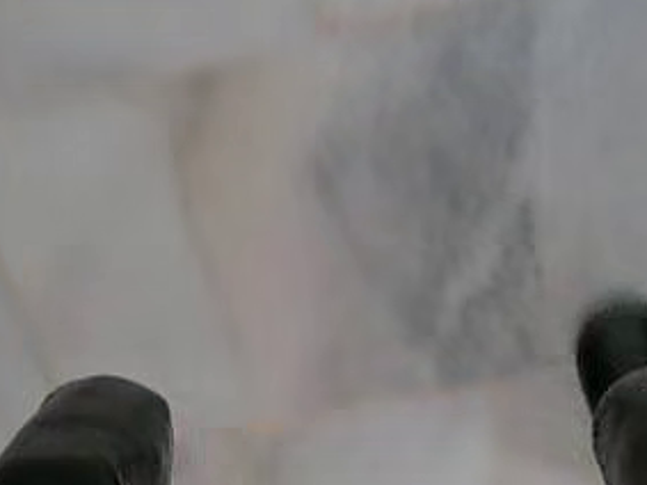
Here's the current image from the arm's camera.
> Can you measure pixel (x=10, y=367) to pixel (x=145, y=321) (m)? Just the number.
0.118
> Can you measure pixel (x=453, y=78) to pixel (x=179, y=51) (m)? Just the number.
0.184
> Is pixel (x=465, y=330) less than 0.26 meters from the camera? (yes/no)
No
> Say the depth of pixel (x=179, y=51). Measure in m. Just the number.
0.644
